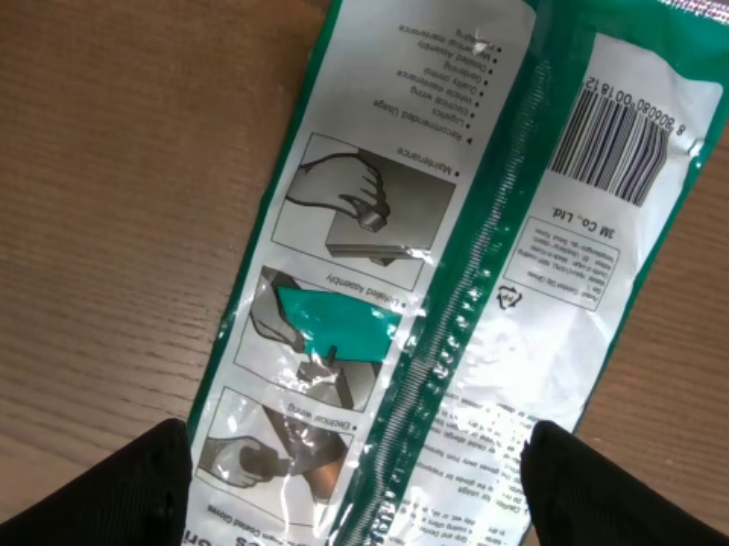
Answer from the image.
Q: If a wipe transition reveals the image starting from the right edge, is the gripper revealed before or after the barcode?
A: after
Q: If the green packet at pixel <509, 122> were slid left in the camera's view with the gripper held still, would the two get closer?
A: yes
